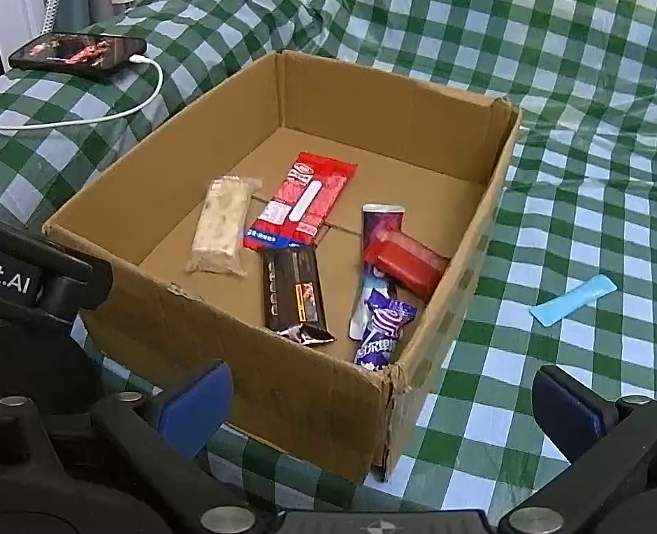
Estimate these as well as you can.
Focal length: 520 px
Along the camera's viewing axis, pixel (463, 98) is 48 centimetres out.
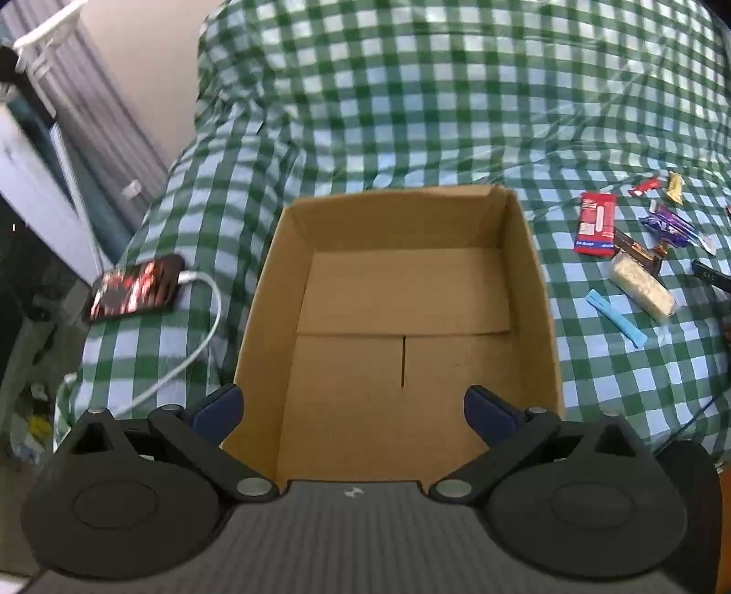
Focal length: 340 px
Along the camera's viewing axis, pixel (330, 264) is 46 centimetres out.
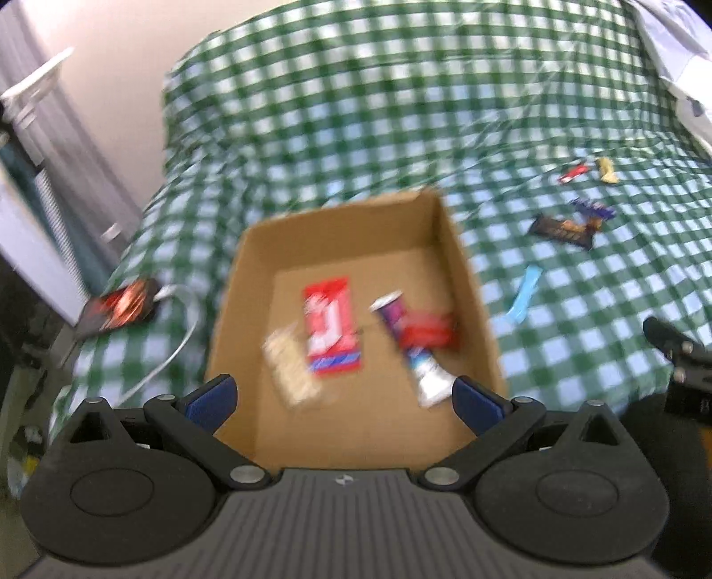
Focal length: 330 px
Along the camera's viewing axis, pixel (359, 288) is 46 centimetres out.
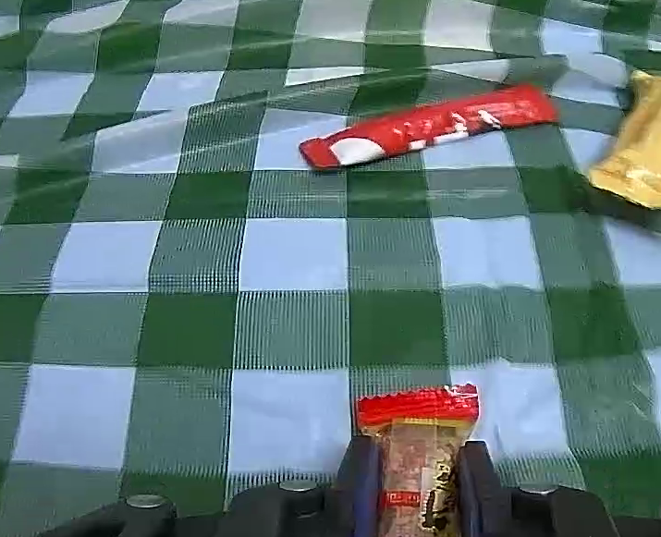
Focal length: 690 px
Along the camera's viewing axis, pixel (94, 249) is 21 centimetres out.
